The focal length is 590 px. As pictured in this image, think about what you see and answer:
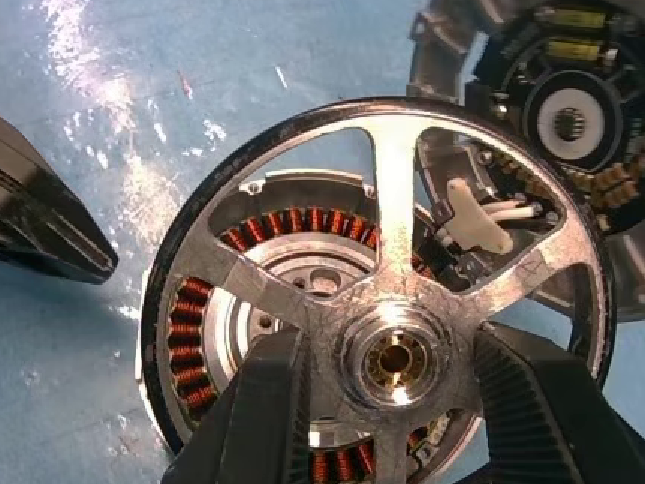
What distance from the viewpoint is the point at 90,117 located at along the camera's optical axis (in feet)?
0.69

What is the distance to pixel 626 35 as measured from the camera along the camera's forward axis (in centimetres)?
12.2

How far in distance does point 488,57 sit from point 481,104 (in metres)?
0.01

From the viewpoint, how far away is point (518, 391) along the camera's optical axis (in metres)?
0.08

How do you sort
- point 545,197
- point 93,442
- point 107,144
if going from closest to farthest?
point 545,197 → point 93,442 → point 107,144

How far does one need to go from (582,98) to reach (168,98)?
5.67 inches

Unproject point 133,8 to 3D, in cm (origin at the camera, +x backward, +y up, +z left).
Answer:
(-23.5, 9.1, 7.3)

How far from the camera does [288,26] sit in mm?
245

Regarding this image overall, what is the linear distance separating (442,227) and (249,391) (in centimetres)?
7.3

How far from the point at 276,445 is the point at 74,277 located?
0.353 feet

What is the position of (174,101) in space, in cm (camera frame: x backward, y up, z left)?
(-21.9, 5.1, 5.4)

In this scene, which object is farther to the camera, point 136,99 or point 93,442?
point 136,99

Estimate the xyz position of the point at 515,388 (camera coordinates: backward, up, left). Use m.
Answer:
(-0.079, -0.020, -0.026)

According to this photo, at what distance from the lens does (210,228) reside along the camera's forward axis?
0.10m

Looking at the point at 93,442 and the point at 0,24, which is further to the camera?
the point at 0,24

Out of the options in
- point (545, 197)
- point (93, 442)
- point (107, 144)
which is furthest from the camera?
point (107, 144)

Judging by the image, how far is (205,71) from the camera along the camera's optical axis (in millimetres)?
227

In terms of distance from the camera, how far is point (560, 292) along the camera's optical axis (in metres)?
0.12

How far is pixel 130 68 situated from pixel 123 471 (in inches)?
5.61

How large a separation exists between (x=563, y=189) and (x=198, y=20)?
0.18 m

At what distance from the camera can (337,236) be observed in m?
0.12

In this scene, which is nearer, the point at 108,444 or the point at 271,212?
the point at 271,212

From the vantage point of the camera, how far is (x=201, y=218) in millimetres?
99
